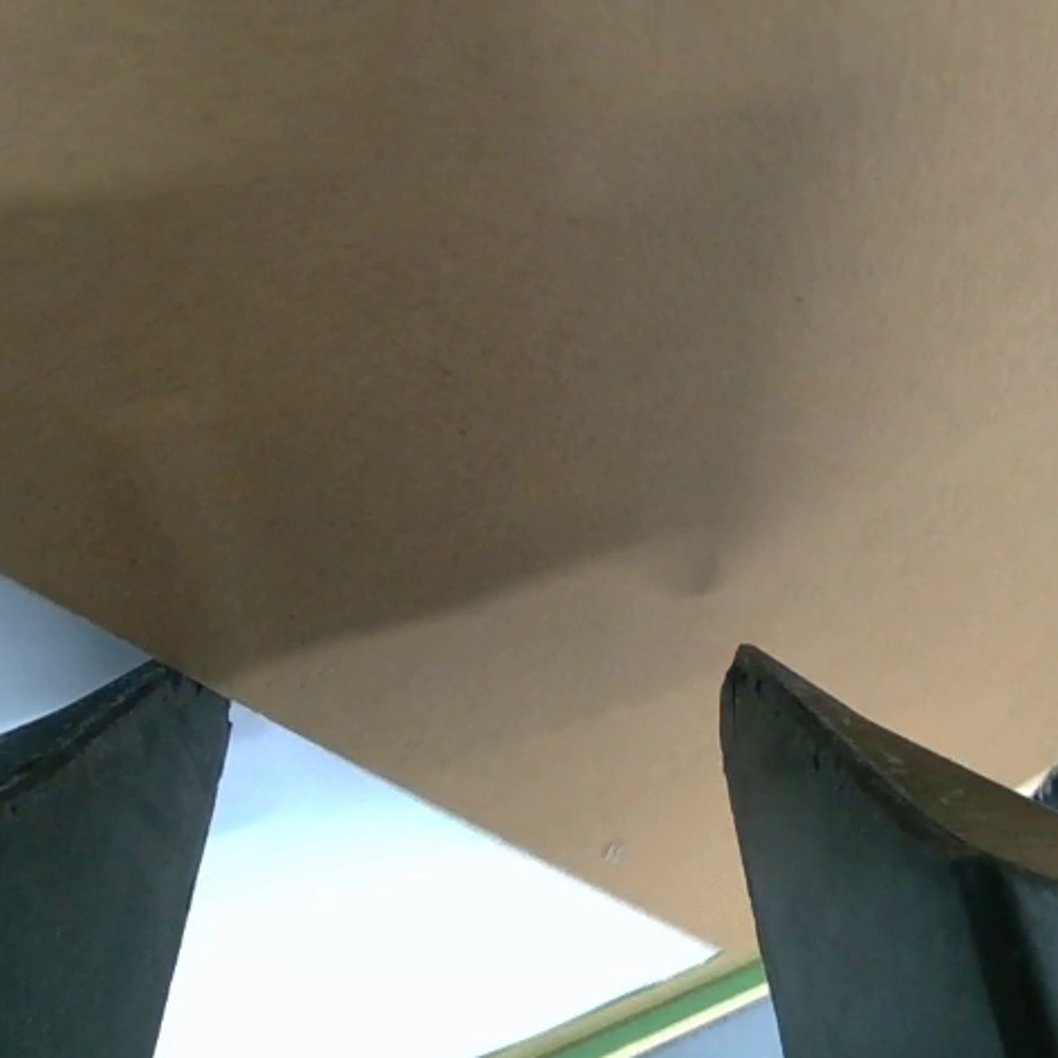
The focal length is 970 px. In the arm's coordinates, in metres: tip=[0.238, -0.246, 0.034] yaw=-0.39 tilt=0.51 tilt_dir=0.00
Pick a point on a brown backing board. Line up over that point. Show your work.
Brown backing board: pixel (483, 353)
Spot straight below the gripper: (465, 638)
Error right in the image ≈ 0.003 m
Error up in the image ≈ 0.050 m
Image right, in the arm's axes = (cos(yaw), sin(yaw)) = (cos(-0.39), sin(-0.39)) = (0.925, -0.380)
Image up, in the arm's axes = (-sin(yaw), cos(yaw)) = (0.380, 0.925)
Move = error right × image right + error up × image up = 0.003 × (0.925, -0.380) + 0.050 × (0.380, 0.925) = (0.022, 0.045) m
Target = tip + move = (0.238, -0.246) + (0.022, 0.045) = (0.260, -0.201) m
Distance to move = √(0.022² + 0.045²) = 0.050 m
Lined up before the move (within 0.02 m)? 0.050 ≥ 0.02, so no
